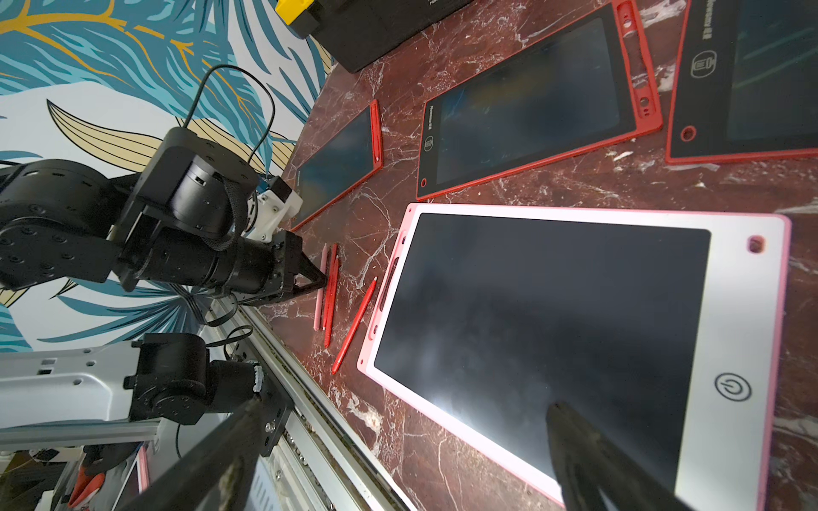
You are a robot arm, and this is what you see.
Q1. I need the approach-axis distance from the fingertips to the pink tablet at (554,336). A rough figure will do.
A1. Approx. 10 centimetres.

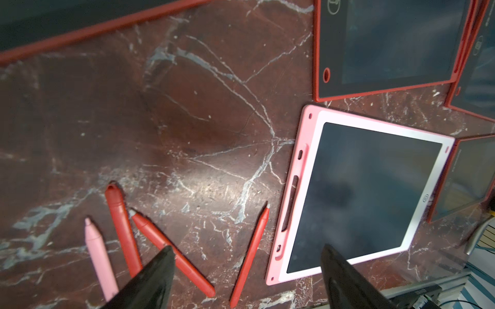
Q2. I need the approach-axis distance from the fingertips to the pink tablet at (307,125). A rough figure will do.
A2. Approx. 9 centimetres.

